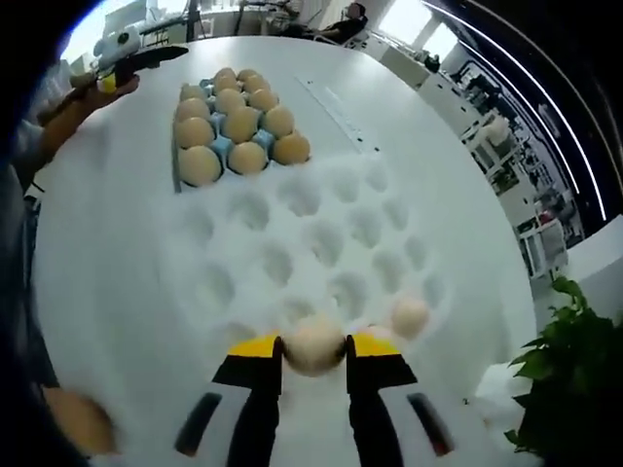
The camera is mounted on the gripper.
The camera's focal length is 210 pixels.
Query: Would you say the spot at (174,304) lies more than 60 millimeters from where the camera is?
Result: Yes
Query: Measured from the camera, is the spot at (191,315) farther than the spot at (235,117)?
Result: No
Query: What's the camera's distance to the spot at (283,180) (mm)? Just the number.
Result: 198
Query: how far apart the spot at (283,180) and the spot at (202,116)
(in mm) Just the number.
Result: 138
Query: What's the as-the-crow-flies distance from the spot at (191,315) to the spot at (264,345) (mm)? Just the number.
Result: 77
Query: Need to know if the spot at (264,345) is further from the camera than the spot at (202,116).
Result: No
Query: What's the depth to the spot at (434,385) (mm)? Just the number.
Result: 199
